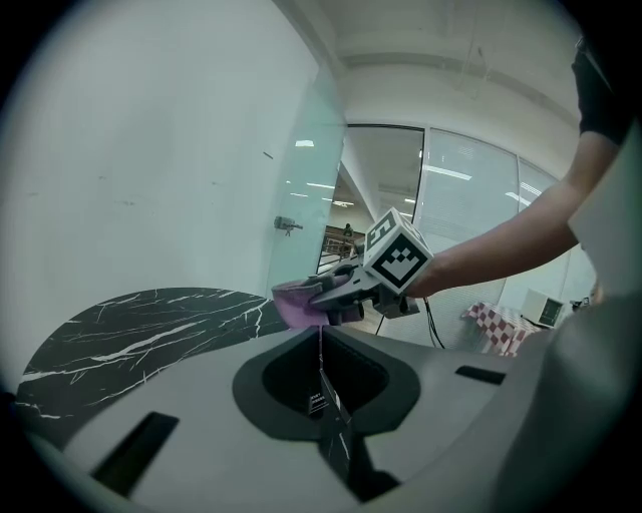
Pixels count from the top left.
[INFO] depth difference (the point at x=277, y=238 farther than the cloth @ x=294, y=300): 84.6 cm
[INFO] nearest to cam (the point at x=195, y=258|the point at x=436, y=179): the point at x=195, y=258
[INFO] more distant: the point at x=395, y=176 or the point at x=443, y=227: the point at x=395, y=176
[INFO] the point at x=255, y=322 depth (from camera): 40.6 cm
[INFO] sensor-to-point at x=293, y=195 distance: 110.5 cm
